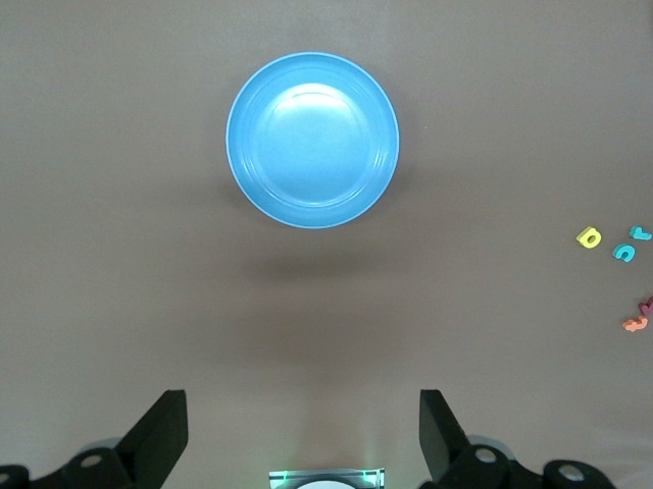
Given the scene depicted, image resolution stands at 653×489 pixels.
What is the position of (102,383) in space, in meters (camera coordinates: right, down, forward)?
(-0.338, 0.201, 0.583)

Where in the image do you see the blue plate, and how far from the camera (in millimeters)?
[313,139], 468 millimeters

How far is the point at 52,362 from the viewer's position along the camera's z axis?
56.8 centimetres

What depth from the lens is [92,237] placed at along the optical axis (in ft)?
1.657

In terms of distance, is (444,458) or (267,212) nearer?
(444,458)

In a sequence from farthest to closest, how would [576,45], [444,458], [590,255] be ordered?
[590,255] > [576,45] > [444,458]

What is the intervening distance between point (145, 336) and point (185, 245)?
0.156m

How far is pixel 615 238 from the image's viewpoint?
52.8 cm

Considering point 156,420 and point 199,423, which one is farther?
point 199,423

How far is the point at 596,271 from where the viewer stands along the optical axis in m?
0.544

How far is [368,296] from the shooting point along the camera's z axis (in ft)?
1.789

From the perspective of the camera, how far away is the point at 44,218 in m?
0.494

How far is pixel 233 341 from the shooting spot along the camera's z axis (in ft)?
1.851

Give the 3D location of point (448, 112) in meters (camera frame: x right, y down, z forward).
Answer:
(0.140, -0.162, 0.466)

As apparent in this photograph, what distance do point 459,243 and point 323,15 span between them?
0.320 metres

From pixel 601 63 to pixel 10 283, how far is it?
0.787 m

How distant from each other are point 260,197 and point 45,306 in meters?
0.342

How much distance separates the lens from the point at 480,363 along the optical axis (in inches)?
23.22
